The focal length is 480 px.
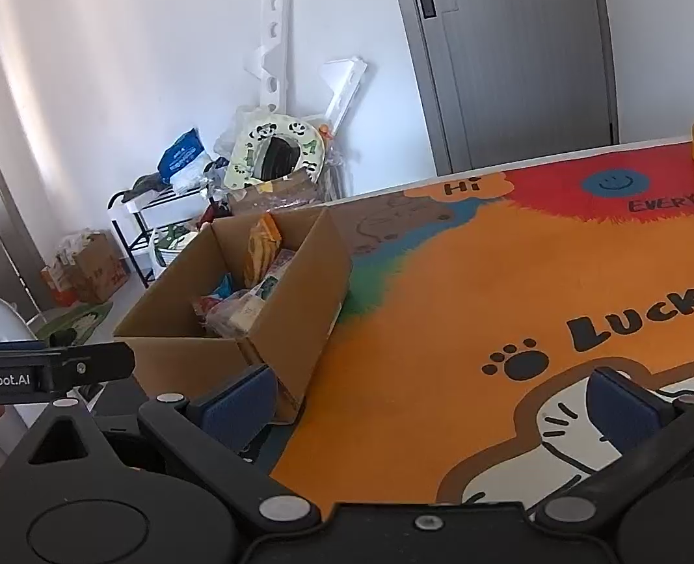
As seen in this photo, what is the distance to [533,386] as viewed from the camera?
344 millimetres

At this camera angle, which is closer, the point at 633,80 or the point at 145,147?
the point at 633,80

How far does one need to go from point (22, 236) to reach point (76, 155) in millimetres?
628

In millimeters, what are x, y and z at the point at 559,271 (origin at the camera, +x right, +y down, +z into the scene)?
(208, -9, 447)

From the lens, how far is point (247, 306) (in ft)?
1.43

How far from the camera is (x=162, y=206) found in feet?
7.42

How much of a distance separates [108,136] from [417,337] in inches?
92.90

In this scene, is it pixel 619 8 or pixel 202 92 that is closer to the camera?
pixel 619 8

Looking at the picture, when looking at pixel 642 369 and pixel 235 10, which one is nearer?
pixel 642 369

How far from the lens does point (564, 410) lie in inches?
12.48

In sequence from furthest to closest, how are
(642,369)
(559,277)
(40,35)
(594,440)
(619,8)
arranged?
(40,35)
(619,8)
(559,277)
(642,369)
(594,440)

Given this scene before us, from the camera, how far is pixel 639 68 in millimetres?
1452

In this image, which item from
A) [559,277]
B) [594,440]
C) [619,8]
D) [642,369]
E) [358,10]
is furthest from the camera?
[358,10]

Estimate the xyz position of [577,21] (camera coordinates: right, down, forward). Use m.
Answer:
(0.938, -1.102, 1.664)

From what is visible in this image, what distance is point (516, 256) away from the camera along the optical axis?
49.3 centimetres

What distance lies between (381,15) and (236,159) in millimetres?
832

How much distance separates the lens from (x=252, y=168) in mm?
1874

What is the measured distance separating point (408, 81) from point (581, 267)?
1700mm

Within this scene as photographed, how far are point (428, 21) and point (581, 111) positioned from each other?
31.12 inches

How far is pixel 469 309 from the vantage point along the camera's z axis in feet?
1.46

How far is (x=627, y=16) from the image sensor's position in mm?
1404

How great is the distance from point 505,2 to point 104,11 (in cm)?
185.7

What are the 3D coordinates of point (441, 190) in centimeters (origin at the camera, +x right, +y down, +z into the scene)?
(13.6, -13.2, 68.4)
